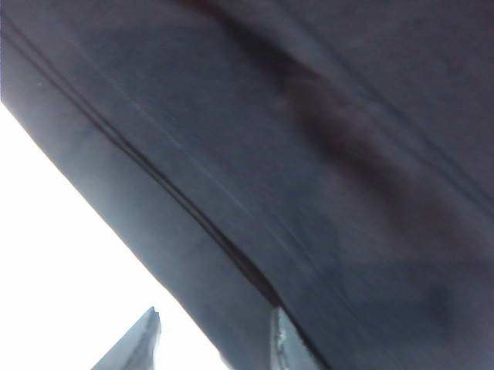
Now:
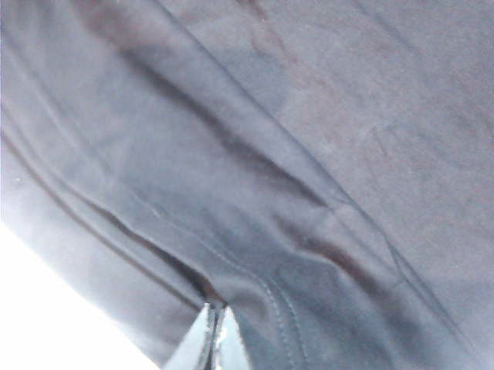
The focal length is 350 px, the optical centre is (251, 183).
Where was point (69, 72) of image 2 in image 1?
out of view
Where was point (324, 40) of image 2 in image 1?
out of view
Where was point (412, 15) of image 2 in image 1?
out of view
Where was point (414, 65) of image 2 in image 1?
out of view
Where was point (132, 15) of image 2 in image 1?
out of view
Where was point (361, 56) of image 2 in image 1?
out of view
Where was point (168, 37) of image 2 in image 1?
out of view
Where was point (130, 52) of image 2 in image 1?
out of view
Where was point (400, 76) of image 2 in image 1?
out of view
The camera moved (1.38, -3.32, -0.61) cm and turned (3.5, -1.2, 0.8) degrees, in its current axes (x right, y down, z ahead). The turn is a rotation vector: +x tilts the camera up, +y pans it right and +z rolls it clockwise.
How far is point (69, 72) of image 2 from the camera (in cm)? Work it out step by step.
Same point in image 1: out of view, so can't triangulate
Depth ≈ 16.4 cm
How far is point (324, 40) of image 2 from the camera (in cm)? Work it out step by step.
Same point in image 1: out of view, so can't triangulate
Depth ≈ 16.6 cm
